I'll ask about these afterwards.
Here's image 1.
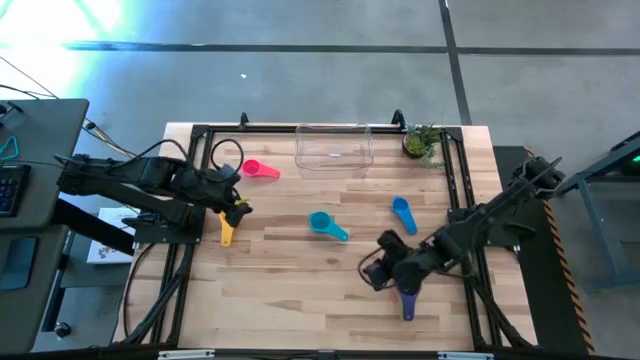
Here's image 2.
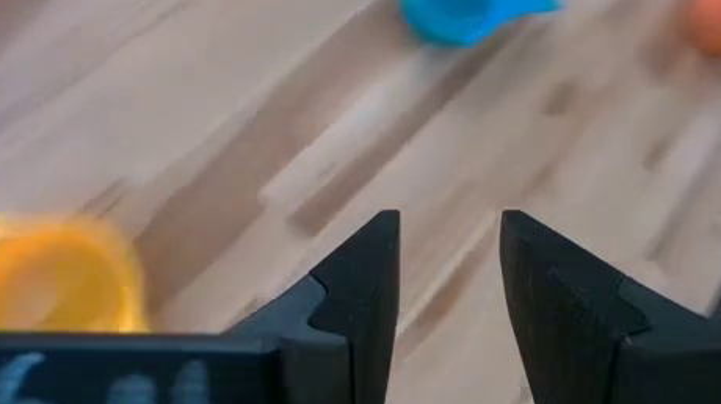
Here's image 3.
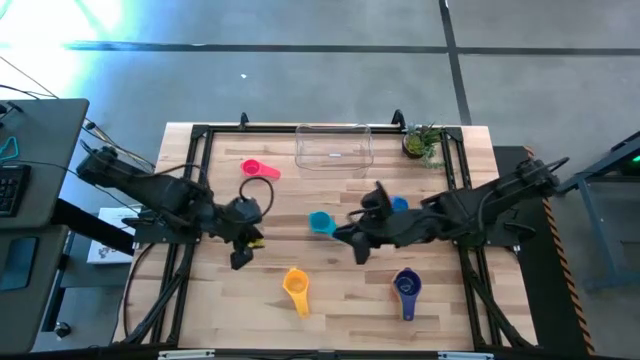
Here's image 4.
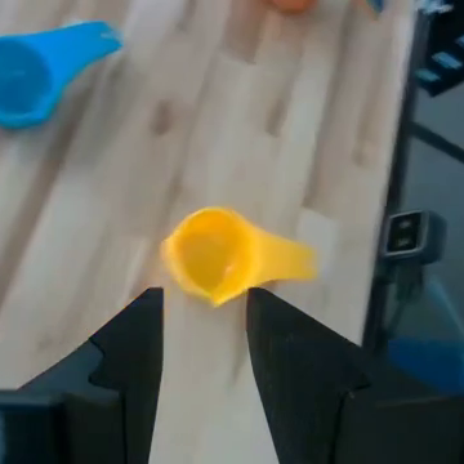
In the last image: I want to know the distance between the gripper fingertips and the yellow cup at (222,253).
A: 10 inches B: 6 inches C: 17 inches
A: 10 inches
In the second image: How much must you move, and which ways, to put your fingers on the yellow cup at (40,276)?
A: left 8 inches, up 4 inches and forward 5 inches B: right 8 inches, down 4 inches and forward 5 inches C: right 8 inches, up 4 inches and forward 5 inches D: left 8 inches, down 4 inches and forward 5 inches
D: left 8 inches, down 4 inches and forward 5 inches
